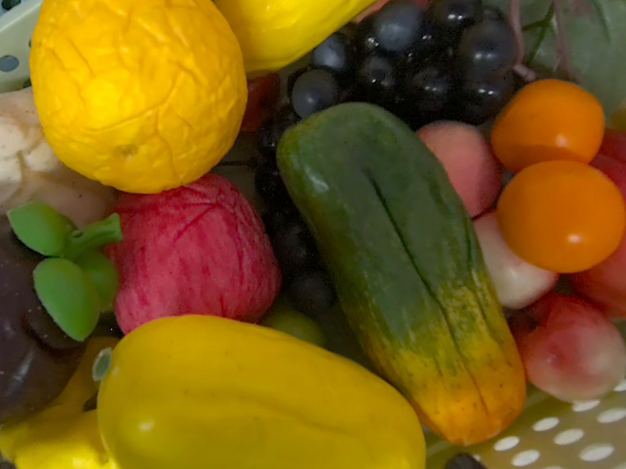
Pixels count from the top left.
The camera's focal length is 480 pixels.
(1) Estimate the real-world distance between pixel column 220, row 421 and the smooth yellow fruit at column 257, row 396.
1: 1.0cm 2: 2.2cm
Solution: 1
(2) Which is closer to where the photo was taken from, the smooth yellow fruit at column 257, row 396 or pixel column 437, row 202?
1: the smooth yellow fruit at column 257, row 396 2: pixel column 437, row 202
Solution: 1
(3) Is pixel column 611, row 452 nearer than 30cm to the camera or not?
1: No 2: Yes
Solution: 2
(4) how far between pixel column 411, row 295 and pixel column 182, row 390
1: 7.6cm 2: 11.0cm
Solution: 1
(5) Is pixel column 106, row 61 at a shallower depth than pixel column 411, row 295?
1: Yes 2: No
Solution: 1
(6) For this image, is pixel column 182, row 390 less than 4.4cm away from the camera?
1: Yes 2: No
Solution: 2
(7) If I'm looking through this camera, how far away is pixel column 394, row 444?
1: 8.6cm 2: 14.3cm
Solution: 2
